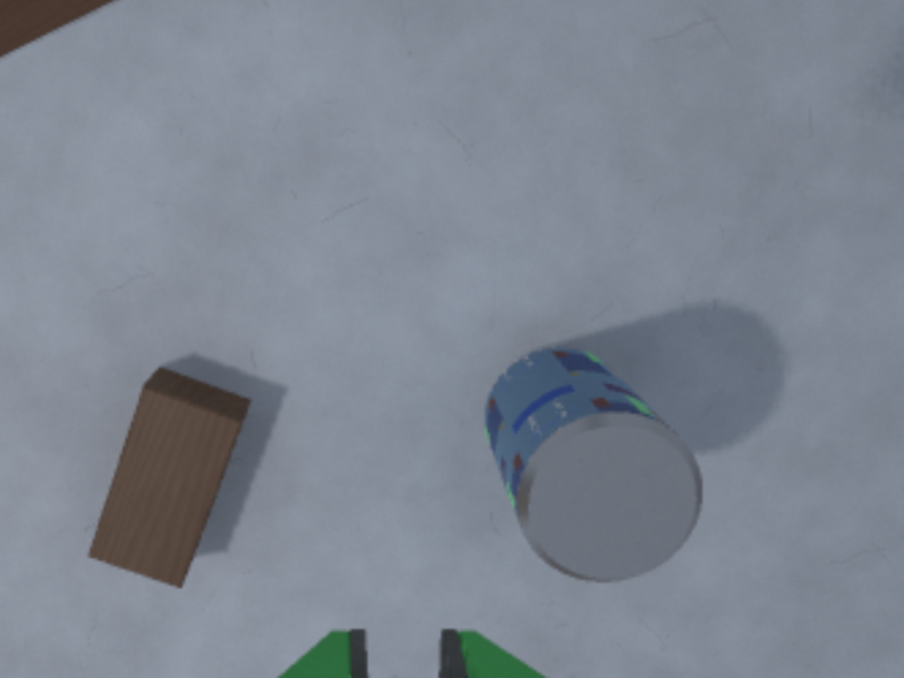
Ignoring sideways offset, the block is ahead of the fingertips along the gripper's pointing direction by 28 centimeters.
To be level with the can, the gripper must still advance 20 centimeters.
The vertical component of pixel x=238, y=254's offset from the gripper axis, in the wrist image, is 1 centimeter up.
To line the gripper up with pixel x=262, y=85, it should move 4 centimeters to the left and 9 centimeters up.
